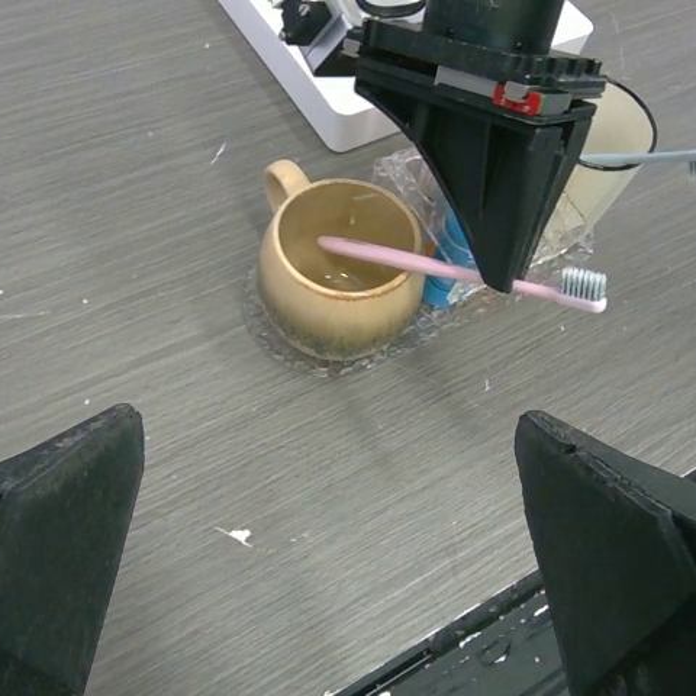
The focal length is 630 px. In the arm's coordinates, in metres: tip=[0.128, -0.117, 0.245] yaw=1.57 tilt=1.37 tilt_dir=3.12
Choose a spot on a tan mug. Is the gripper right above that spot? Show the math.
Tan mug: at (342, 303)
Where the gripper would land: (277, 578)
Error right in the picture ≈ 0.025 m
Error up in the picture ≈ 0.129 m
Picture right, in the arm's axes = (cos(yaw), sin(yaw)) = (cos(1.57), sin(1.57)) = (0.001, 1.000)
Picture up, in the arm's axes = (-sin(yaw), cos(yaw)) = (-1.000, 0.001)
Move = error right × picture right + error up × picture up = 0.025 × (0.001, 1.000) + 0.129 × (-1.000, 0.001) = (-0.129, 0.025) m
Goal = tip + move = (0.128, -0.117) + (-0.129, 0.025) = (-0.001, -0.092) m
Distance to move = √((-0.129)² + 0.025²) = 0.131 m
Lined up (within 0.02 m)? 0.131 ≥ 0.02, so no
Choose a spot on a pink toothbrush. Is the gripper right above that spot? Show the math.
Pink toothbrush: at (582, 296)
Where the gripper would land: (277, 578)
Error right in the picture ≈ 0.121 m
Error up in the picture ≈ 0.096 m
Picture right, in the arm's axes = (cos(yaw), sin(yaw)) = (cos(1.57), sin(1.57)) = (0.001, 1.000)
Picture up, in the arm's axes = (-sin(yaw), cos(yaw)) = (-1.000, 0.001)
Move = error right × picture right + error up × picture up = 0.121 × (0.001, 1.000) + 0.096 × (-1.000, 0.001) = (-0.096, 0.121) m
Goal = tip + move = (0.128, -0.117) + (-0.096, 0.121) = (0.032, 0.004) m
Distance to move = √((-0.096)² + 0.121²) = 0.154 m
Lined up (within 0.02 m)? 0.154 ≥ 0.02, so no
